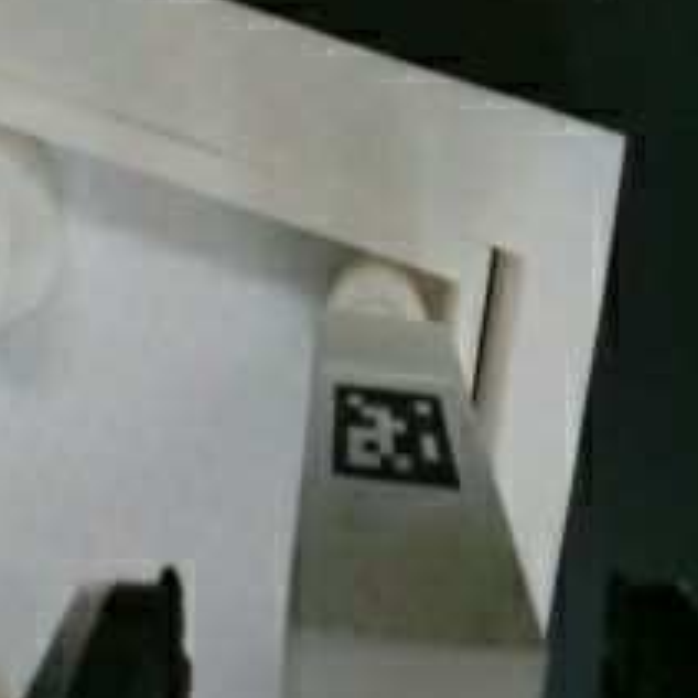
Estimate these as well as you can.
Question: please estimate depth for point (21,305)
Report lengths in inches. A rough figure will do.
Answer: About 6 inches from the camera.

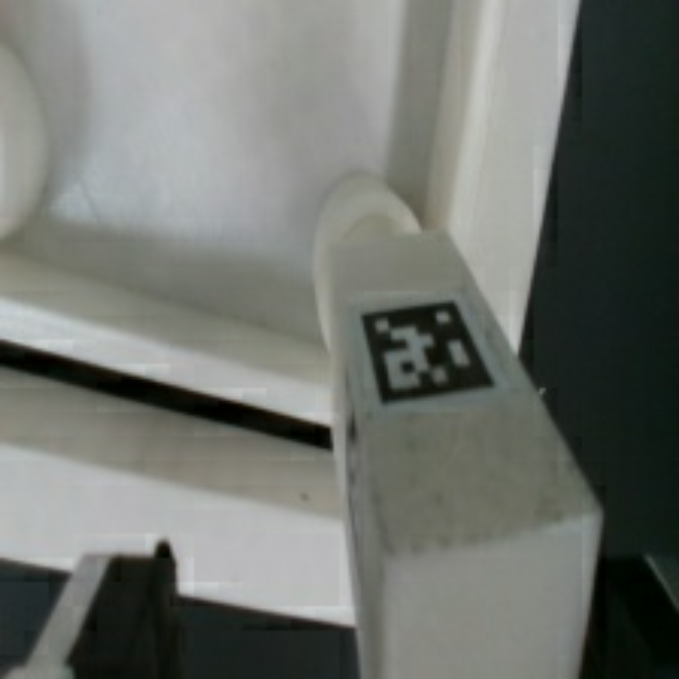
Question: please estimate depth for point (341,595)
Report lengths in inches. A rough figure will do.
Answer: About 6 inches from the camera.

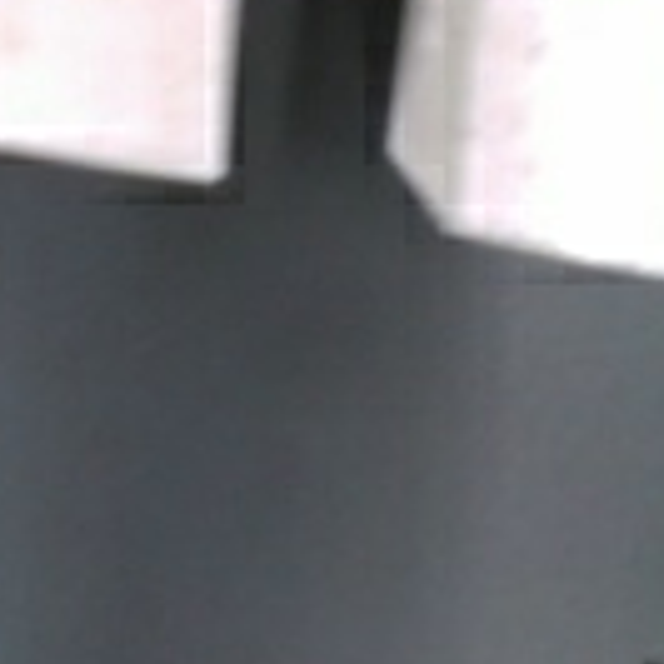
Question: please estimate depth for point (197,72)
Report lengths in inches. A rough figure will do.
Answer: About 3 inches from the camera.

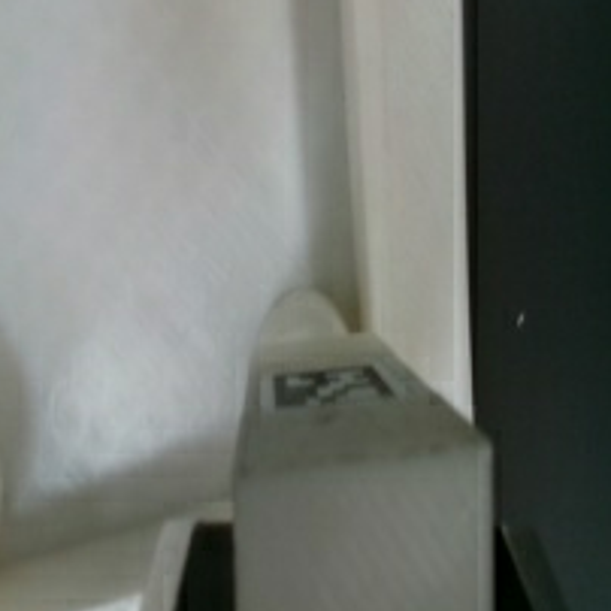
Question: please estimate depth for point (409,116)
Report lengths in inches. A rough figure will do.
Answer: About 5 inches from the camera.

